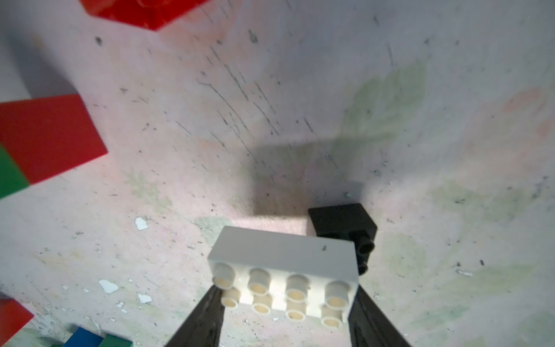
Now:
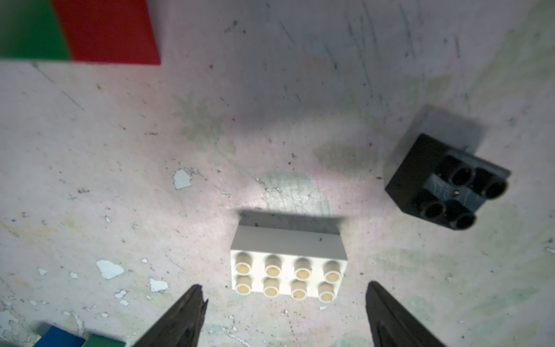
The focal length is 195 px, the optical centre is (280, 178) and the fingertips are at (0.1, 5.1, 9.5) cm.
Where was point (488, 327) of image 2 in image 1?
[434, 340]
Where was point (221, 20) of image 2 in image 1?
[138, 123]
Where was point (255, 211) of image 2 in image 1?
[198, 244]
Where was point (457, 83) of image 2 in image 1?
[318, 148]
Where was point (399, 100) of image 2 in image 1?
[278, 163]
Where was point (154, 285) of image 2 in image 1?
[142, 298]
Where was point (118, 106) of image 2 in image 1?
[88, 179]
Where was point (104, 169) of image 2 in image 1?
[89, 218]
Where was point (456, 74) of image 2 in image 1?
[315, 142]
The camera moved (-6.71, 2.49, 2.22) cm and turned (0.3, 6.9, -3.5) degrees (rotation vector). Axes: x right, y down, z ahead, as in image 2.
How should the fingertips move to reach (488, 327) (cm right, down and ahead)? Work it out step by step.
Match in image 1: (434, 340)
Lens distortion: small
Corrected for the turn = (434, 340) rotated by (-0.3, -6.9, 3.5) degrees = (390, 337)
Disparity in x = 390 - 488 = -98 px
Pixels from centre = 390 - 280 = 110 px
Depth = (focal length · move right - pixels from centre · move ahead) / disparity = (195 · (-6.71) - 110 · 2.22) / (-98) = (-1308.45 - 244.2) / (-98) = -1552.65 / (-98) = 15.8 cm
Right of the camera ≈ 16.9 cm
Down from the camera ≈ 11.3 cm
Offset = (right, down, depth) - fingertips = (16.9, 11.3, 15.8) - (0.1, 5.1, 9.5) = (16.8, 6.2, 6.3) cm
If I closed now, would that point be between the fingertips? no
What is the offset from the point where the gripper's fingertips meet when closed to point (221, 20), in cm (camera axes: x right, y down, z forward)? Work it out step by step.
Match in image 1: (138, 123)
Lens distortion: small
Corrected for the turn = (138, 123) rotated by (-0.3, -6.9, 3.5) degrees = (103, 108)
Disparity in x = 103 - 221 = -118 px
Pixels from centre = 103 - 280 = -177 px
Depth = (focal length · move right - pixels from centre · move ahead) / disparity = (195 · (-6.71) - (-177) · 2.22) / (-118) = (-1308.45 - (-392.94)) / (-118) = -915.51 / (-118) = 7.8 cm
Right of the camera ≈ -2.3 cm
Down from the camera ≈ -5.9 cm
Offset = (right, down, depth) - fingertips = (-2.3, -5.9, 7.8) - (0.1, 5.1, 9.5) = (-2.4, -11.0, -1.7) cm
If I closed now, would that point be between the fingertips? no
